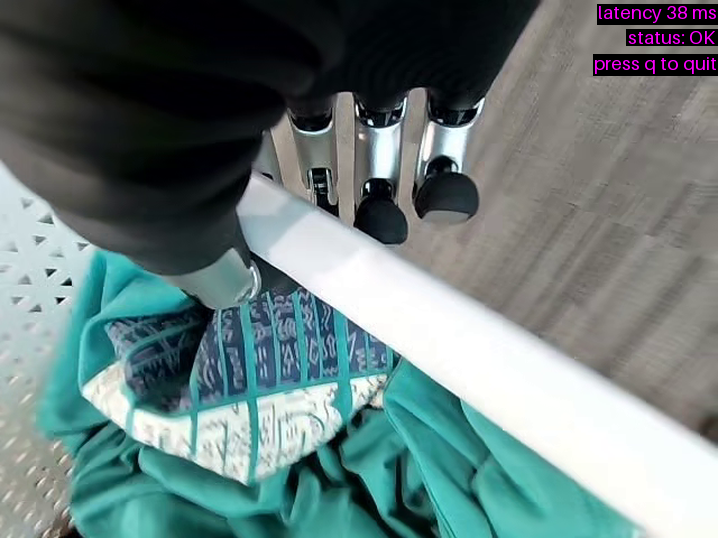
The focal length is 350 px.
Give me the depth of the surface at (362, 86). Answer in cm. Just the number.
7.7
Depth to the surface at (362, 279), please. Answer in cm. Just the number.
8.6
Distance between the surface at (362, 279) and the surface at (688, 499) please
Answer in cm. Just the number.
7.6
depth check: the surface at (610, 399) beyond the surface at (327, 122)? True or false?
false
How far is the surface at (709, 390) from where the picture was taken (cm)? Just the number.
53.3
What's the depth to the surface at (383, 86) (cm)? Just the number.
7.8
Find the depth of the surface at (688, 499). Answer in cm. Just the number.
6.5
